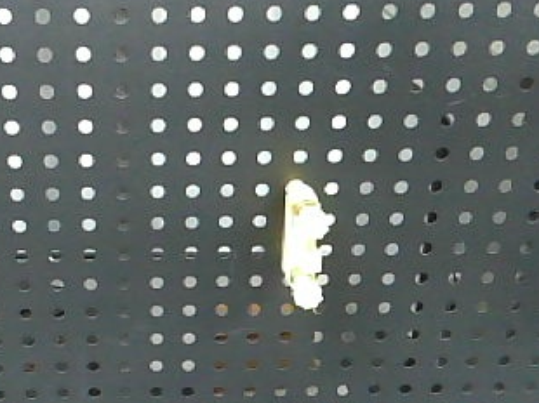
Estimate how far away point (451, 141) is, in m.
0.382
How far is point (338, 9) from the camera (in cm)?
35.2
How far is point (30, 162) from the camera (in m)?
0.377
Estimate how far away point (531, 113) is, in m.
0.378
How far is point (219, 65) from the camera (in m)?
0.361
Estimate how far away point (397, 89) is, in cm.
36.8
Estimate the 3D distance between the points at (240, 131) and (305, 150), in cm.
3.0
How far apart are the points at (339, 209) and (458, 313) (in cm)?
8.7
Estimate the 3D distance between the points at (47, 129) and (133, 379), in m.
0.137
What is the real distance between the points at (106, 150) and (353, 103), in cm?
10.9
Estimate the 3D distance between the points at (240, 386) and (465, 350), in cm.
11.4
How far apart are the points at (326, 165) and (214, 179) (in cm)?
5.0
